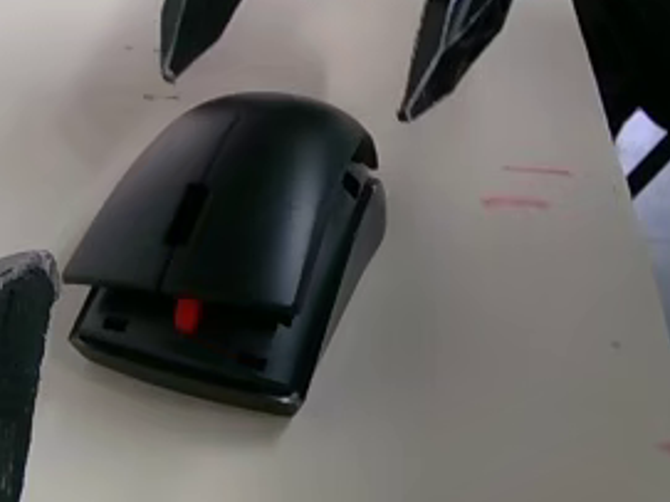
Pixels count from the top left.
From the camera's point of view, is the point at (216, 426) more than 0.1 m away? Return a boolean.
True
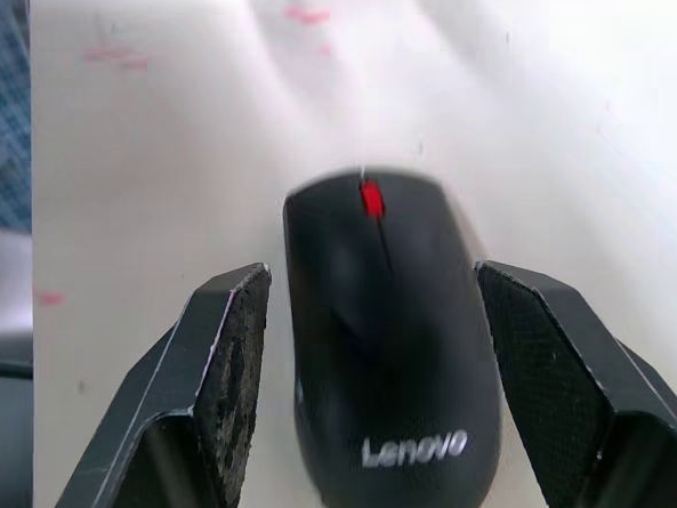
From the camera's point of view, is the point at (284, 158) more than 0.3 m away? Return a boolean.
False
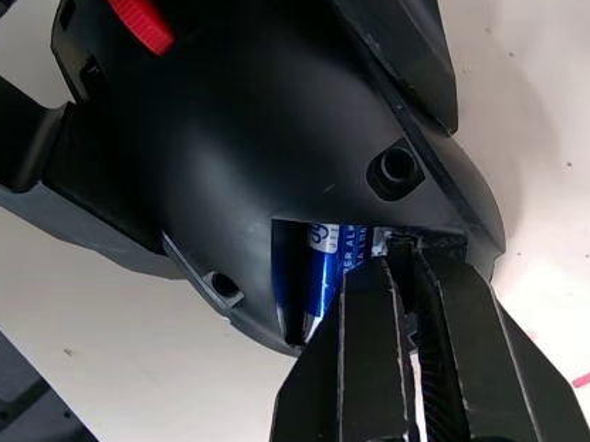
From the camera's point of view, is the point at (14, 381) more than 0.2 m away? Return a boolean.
True
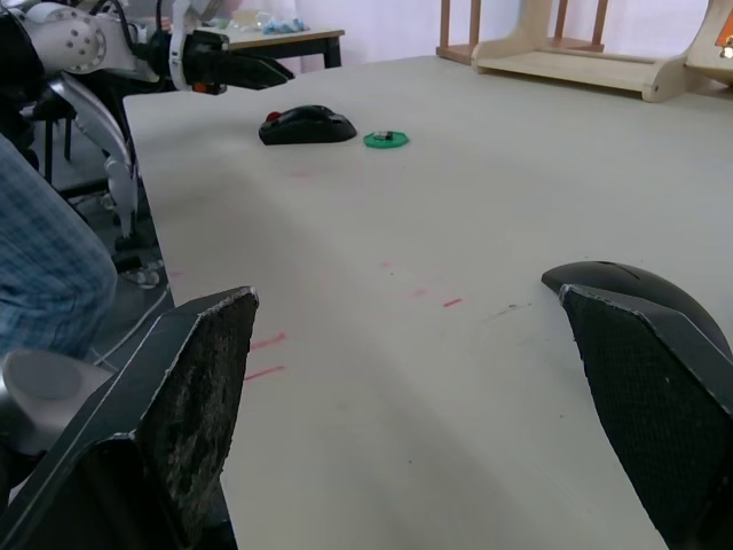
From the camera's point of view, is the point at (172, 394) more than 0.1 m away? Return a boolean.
False
